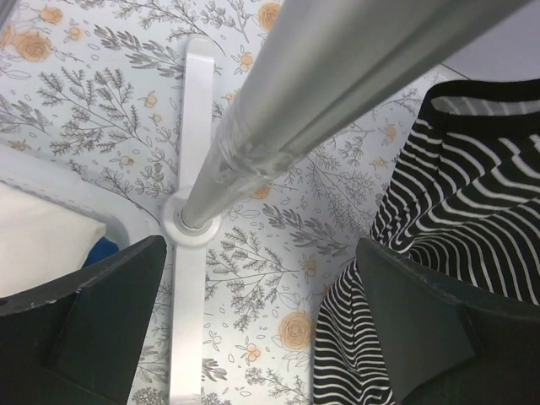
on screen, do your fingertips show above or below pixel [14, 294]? The fingertips appear above pixel [14, 294] in the picture.
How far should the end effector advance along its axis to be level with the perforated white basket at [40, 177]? Around 72 millimeters to go.
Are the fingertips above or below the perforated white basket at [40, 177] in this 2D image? In the 2D image, the fingertips are below the perforated white basket at [40, 177].
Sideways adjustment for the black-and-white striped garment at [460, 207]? Approximately 113 millimeters right.
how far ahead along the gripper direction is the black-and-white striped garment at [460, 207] 38 millimeters more.
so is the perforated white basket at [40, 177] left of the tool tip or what Yes
